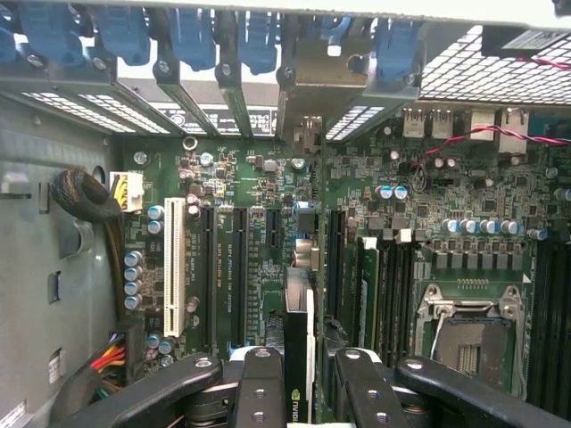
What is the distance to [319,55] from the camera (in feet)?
0.375

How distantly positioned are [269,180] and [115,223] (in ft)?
0.323

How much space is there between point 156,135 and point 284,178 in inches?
3.32

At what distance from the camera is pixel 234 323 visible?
0.753 ft

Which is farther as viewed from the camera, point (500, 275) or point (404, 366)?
point (500, 275)

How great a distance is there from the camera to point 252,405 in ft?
0.257

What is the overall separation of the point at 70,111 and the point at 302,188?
0.436ft

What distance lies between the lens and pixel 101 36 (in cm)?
10.1

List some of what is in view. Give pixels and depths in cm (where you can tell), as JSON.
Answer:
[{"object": "motherboard", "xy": [500, 197], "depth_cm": 23.3}, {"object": "gpu", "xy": [299, 304]}]

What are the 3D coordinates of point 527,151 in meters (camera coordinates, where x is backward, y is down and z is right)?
(-0.232, -0.045, 0.162)

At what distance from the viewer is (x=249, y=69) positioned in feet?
0.373

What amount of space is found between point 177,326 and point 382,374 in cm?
15.0

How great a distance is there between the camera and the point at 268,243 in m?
0.223

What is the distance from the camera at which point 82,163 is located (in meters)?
0.187

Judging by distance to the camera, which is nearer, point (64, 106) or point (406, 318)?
point (64, 106)

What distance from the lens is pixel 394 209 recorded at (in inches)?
9.09

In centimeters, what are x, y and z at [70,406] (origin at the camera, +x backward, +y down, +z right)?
(-16.4, 8.9, -10.1)

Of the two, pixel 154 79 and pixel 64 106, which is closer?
pixel 154 79
